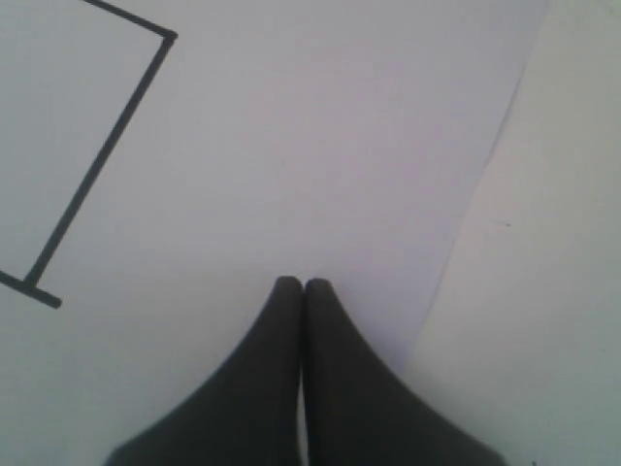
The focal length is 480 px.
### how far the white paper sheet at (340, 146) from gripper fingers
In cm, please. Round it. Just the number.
6

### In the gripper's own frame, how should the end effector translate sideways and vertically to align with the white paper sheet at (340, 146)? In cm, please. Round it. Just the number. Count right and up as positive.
1, 4

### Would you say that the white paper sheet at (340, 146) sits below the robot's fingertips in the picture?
no

